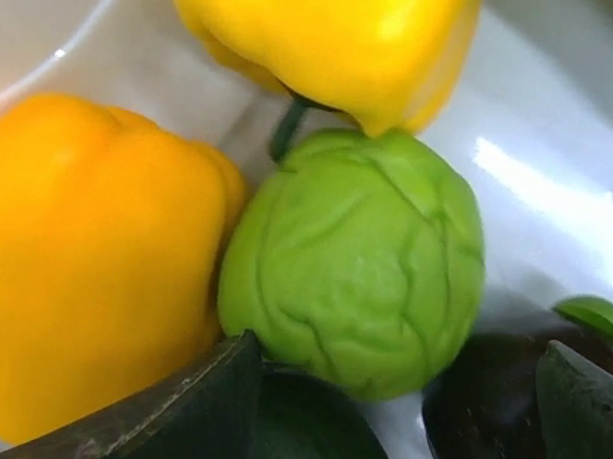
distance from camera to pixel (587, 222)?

190 millimeters

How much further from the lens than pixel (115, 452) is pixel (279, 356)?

61 millimeters

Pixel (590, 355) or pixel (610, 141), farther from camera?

pixel (610, 141)

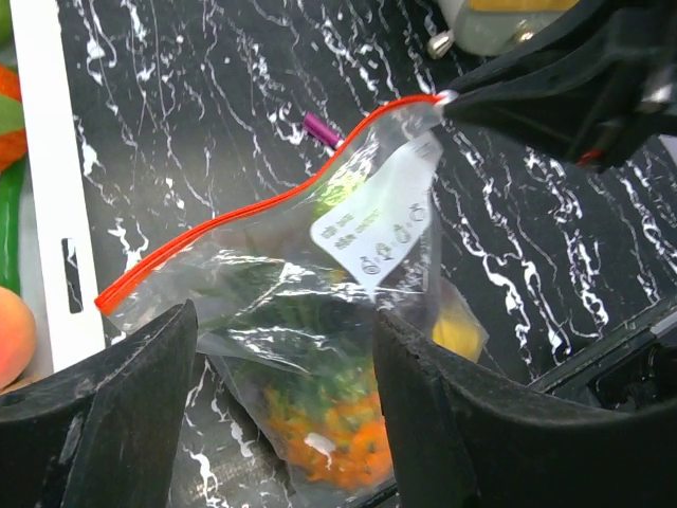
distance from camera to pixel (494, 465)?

62 millimeters

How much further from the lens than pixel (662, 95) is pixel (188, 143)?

197 millimeters

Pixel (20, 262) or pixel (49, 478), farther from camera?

pixel (20, 262)

